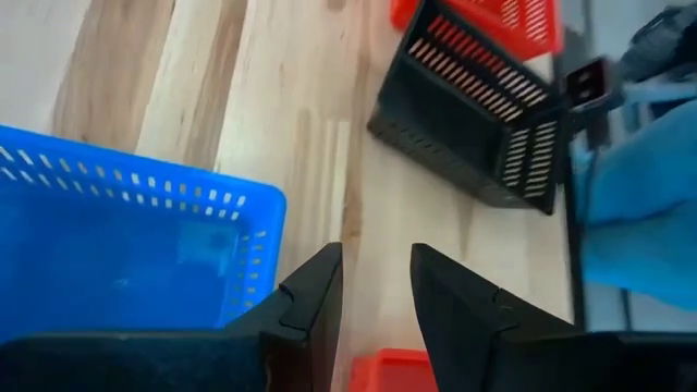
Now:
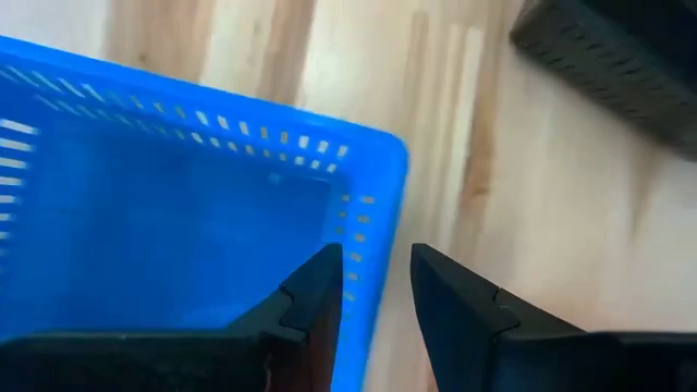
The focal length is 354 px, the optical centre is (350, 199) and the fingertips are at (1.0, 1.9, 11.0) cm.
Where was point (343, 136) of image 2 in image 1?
[242, 189]
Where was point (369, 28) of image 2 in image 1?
[268, 120]
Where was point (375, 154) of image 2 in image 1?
[264, 202]
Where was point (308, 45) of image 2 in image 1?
[222, 132]
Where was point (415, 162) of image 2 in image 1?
[306, 213]
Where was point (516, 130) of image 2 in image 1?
[377, 189]
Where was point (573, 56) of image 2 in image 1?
[402, 140]
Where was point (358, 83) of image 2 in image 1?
[261, 157]
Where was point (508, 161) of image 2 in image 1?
[372, 212]
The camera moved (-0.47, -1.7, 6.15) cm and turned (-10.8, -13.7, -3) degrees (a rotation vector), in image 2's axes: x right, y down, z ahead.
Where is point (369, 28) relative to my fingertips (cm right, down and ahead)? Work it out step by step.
In image 1: (268, 120)
Lens distortion: small
With the camera's turn undone = (268, 120) rotated by (10.8, 13.7, 3) degrees = (358, 47)
Disparity in y = 47 - 28 = 19 px
Pixels from centre = 47 - 199 = -152 px
Depth = (focal length * move down - pixels from centre * move ahead) / disparity = (354 * (-1.7) - (-152) * 6.15) / 19 = (-601.8 - (-934.8)) / 19 = 333 / 19 = 17.5 cm
Right of the camera = (x - centre x) * depth / focal length = (369 - 350) * 17.5 / 354 = 0.9 cm
Down from the camera = (y - centre y) * depth / focal length = (28 - 199) * 17.5 / 354 = -8.5 cm
Offset = (right, down, depth) - fingertips = (0.9, -8.5, 17.5) - (1.0, 1.9, 11.0) = (-0.1, -10.4, 6.5) cm
Is that point where the fingertips would close? no
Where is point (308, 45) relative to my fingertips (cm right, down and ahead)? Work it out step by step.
In image 1: (222, 132)
Lens distortion: small, but the parallax is too slight for a reliable depth
Depth by eye ~ 17.1 cm
Right of the camera = (x - centre x) * depth / focal length = (308 - 350) * 17.1 / 354 = -2.0 cm
Down from the camera = (y - centre y) * depth / focal length = (45 - 199) * 17.1 / 354 = -7.4 cm
Offset = (right, down, depth) - fingertips = (-2.0, -7.4, 17.1) - (1.0, 1.9, 11.0) = (-3.0, -9.3, 6.1) cm
Is that point where the fingertips would close? no
